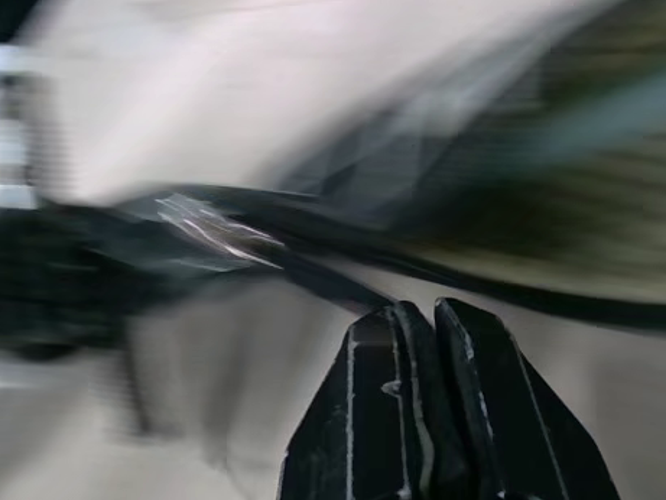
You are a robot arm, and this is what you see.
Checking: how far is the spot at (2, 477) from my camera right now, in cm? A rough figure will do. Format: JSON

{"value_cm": 25}

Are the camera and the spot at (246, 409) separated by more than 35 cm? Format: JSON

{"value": false}

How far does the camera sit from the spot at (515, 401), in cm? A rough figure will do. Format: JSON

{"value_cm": 6}

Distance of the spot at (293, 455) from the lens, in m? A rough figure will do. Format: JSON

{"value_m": 0.06}

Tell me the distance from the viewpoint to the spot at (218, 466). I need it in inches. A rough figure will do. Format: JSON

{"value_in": 7}

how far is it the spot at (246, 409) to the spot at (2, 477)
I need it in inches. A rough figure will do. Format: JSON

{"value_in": 5}

